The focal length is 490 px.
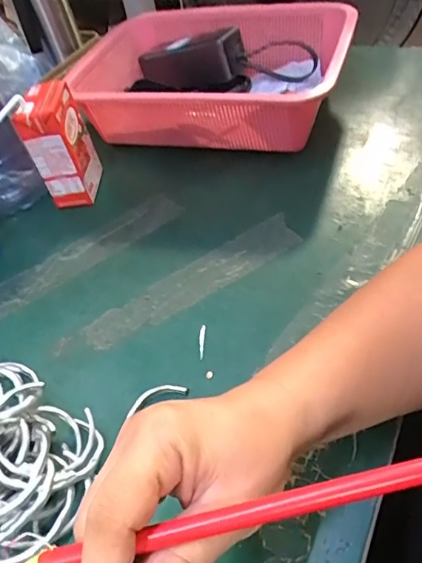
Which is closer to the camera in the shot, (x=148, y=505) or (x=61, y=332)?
(x=148, y=505)

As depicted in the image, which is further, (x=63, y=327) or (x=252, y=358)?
(x=63, y=327)

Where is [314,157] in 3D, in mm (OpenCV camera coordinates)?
(106, -128, 499)

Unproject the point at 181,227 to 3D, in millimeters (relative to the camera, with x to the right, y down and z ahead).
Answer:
(-29, -51, 462)

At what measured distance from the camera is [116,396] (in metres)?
0.350

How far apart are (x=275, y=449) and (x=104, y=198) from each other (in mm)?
367

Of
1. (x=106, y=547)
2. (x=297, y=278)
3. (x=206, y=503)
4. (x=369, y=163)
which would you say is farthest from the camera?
(x=369, y=163)

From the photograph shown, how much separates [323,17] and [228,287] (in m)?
0.336

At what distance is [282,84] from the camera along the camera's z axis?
54.1 cm

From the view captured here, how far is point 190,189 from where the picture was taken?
0.493 metres

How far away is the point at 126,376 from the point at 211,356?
0.065 metres

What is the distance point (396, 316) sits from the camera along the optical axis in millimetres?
271

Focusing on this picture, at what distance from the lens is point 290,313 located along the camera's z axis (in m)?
0.373

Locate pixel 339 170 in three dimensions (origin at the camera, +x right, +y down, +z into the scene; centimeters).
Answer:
(13.0, -11.2, 49.1)

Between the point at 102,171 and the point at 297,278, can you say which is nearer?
the point at 297,278

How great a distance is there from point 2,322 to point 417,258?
331 mm

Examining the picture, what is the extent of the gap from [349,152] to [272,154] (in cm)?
7.9

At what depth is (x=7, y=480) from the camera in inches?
11.48

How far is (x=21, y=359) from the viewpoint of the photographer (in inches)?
15.12

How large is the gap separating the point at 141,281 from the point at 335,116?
29.0 centimetres

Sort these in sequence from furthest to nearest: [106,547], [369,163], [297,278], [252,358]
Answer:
[369,163]
[297,278]
[252,358]
[106,547]

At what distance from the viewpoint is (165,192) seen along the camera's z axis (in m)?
0.491

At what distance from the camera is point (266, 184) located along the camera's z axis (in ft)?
1.580
